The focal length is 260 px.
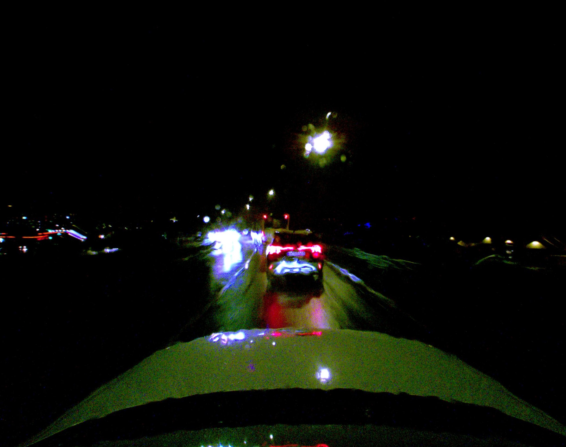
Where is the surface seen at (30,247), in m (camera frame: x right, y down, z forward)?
(-8.93, 0.83, 9.56)

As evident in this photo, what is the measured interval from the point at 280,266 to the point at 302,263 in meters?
0.59

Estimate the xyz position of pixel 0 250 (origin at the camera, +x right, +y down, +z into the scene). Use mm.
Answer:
(-8868, 839, 8527)

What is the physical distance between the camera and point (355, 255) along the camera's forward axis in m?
9.71

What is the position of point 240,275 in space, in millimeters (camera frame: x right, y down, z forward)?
(-1448, 1760, 9028)

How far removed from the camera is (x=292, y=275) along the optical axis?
7.09m

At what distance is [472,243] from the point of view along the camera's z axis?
25.2 ft

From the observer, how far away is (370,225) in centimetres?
5821

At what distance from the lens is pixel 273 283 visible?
6.97 meters

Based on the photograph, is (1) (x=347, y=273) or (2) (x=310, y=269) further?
(1) (x=347, y=273)

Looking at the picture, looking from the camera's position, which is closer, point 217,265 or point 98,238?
point 217,265

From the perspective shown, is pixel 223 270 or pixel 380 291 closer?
pixel 380 291

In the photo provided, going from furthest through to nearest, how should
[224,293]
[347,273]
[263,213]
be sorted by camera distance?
[263,213] → [347,273] → [224,293]

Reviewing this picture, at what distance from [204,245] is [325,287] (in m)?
19.2

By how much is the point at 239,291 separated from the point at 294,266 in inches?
62.3

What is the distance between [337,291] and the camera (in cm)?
645

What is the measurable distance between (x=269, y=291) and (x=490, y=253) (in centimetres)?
625

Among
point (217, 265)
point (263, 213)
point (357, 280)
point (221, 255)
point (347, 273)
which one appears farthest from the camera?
point (263, 213)

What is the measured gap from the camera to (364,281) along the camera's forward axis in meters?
7.17

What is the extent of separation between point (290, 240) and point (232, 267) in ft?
15.7

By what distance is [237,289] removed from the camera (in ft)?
22.3

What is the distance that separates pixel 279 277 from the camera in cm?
701

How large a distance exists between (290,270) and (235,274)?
111 inches
